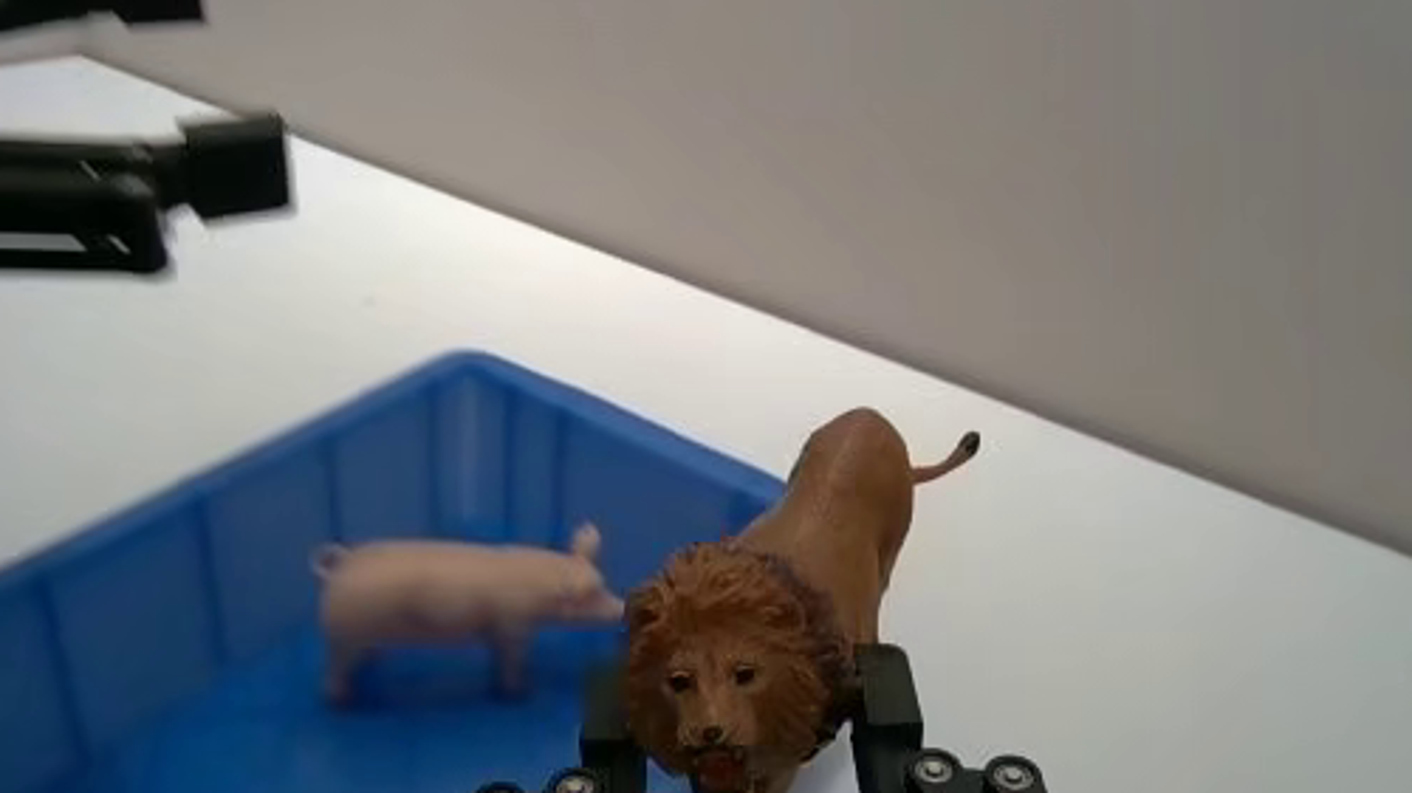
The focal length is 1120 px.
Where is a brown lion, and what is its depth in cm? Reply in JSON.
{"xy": [778, 605], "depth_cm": 15.9}
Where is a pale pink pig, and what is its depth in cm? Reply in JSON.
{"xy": [458, 599], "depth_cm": 33.3}
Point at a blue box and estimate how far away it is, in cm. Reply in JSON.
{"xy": [187, 577], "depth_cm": 32.1}
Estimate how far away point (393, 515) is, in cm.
38.8
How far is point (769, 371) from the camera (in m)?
0.556
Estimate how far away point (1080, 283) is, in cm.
51.8
